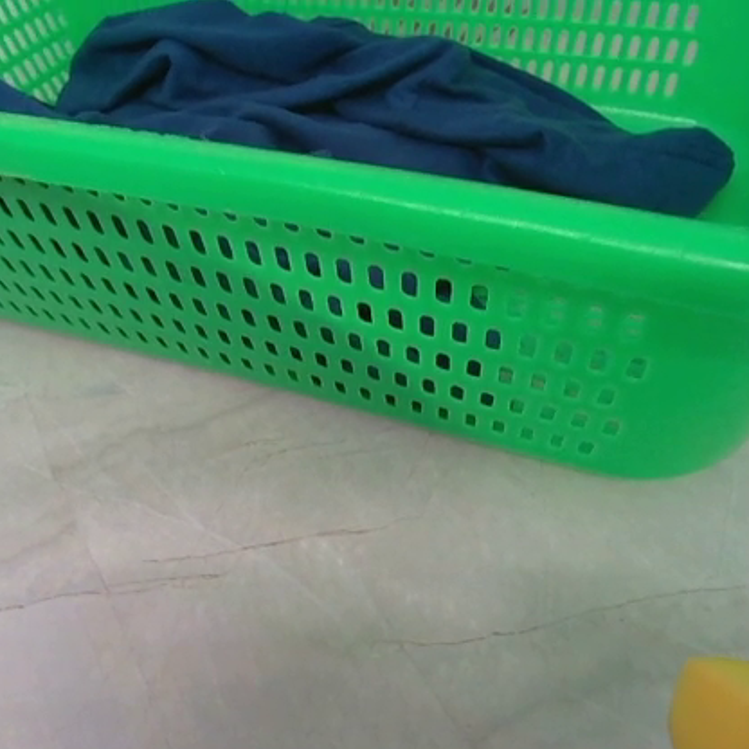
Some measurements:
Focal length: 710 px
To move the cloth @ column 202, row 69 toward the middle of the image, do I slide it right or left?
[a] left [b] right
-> b
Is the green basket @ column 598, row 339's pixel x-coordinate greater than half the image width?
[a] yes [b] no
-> a
